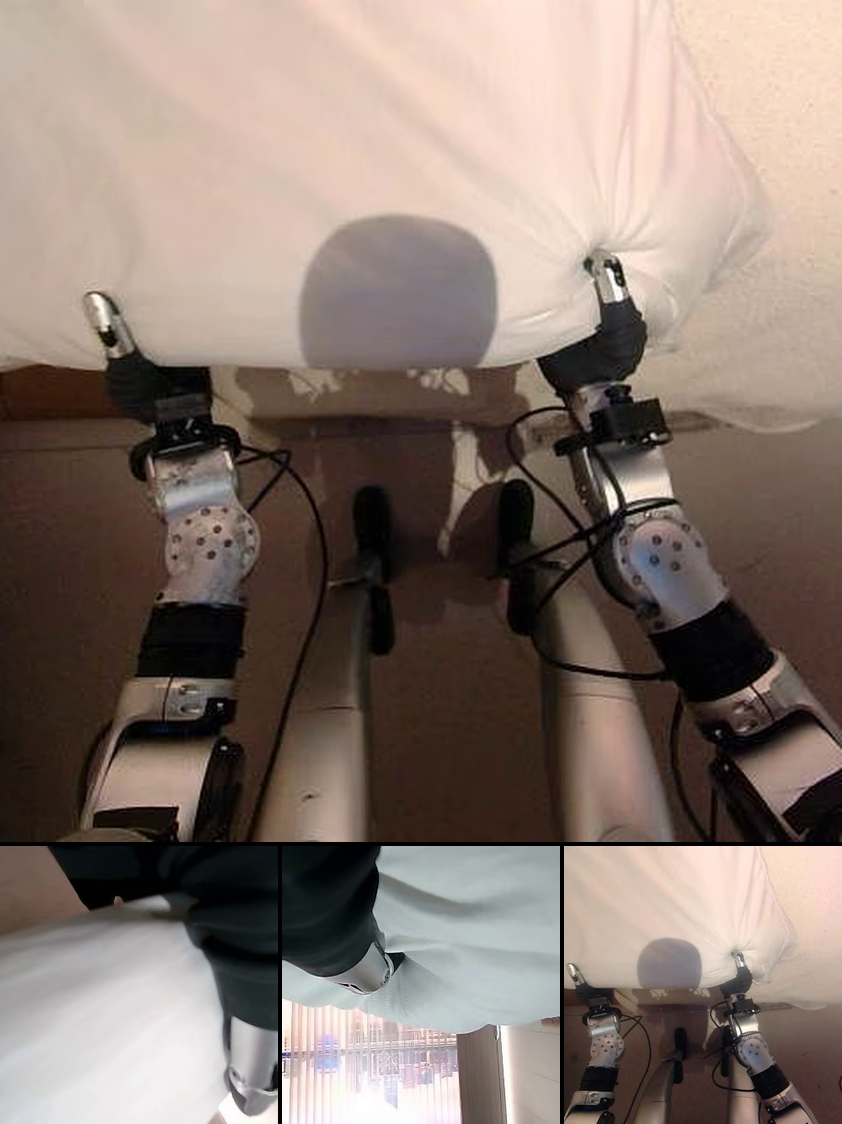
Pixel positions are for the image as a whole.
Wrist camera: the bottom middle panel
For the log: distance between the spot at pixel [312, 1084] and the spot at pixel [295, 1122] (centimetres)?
27 centimetres
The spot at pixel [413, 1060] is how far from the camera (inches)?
78 inches
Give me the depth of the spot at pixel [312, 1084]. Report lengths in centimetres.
177 centimetres
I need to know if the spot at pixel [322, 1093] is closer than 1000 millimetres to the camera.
nope
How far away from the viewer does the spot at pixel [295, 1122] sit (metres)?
1.73 metres
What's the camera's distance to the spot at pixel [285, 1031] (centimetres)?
172 centimetres
